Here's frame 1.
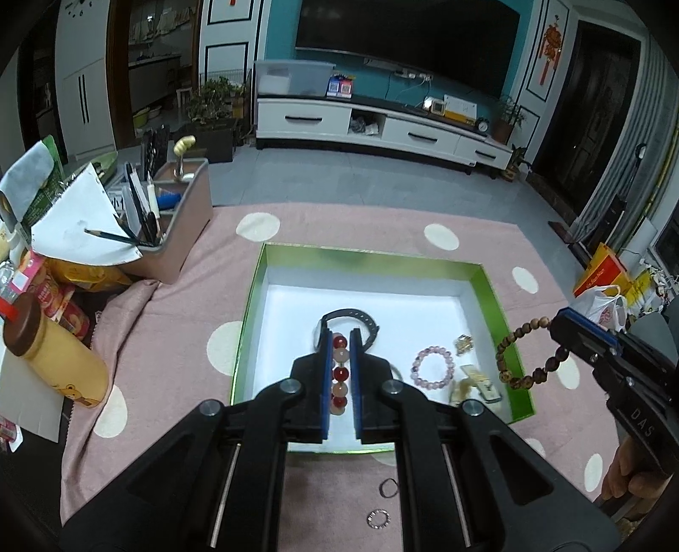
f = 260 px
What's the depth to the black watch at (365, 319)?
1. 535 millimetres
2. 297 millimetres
2. 297 millimetres
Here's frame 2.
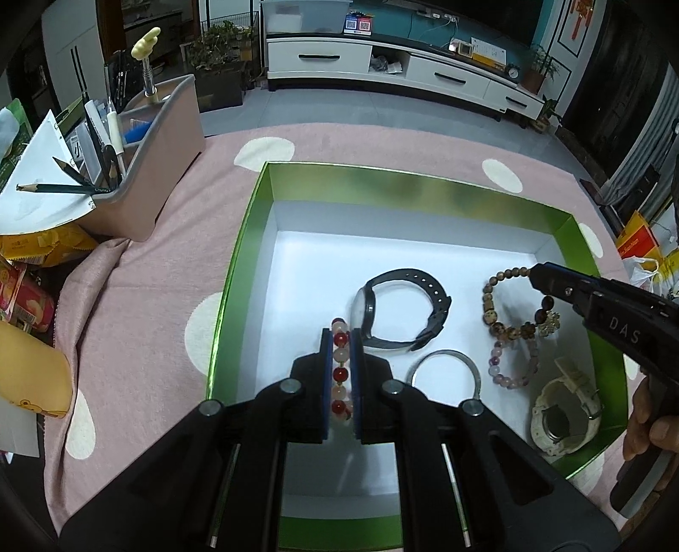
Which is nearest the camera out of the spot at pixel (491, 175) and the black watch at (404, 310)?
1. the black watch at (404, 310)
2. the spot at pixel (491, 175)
1. the black watch at (404, 310)
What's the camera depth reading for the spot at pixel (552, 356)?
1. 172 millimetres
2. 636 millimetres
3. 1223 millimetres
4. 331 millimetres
1. 172 millimetres
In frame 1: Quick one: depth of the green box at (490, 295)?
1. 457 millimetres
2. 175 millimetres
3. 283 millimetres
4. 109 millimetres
3. 283 millimetres
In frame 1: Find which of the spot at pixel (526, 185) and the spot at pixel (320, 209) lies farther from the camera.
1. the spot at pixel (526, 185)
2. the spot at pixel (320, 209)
1. the spot at pixel (526, 185)
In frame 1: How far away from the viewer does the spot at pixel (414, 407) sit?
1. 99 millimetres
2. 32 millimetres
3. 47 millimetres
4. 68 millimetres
4. 68 millimetres
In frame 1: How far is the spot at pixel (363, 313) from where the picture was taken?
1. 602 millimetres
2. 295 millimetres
2. 295 millimetres
